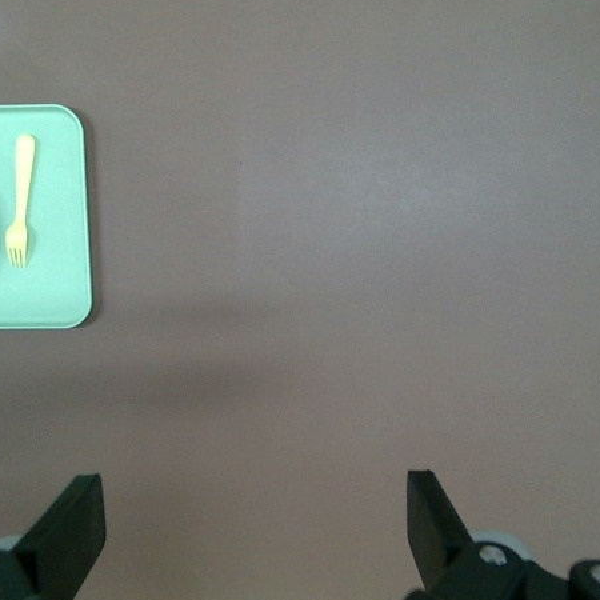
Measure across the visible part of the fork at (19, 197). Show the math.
Actual size ≈ 15.5 cm
Edge pixels: (14, 266), (24, 135)
Apparent size = √((24 - 14)² + (266 - 135)²) = 131 px
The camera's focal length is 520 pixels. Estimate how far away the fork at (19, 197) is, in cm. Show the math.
Depth = focal length · actual size / apparent size = 520 · 15.5 / 131 = 61.5 cm
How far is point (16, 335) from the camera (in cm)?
63.6
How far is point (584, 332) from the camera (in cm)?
62.4
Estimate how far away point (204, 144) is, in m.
0.609
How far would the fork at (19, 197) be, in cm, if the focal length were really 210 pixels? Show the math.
Depth = focal length · actual size / apparent size = 210 · 15.5 / 131 = 24.8 cm
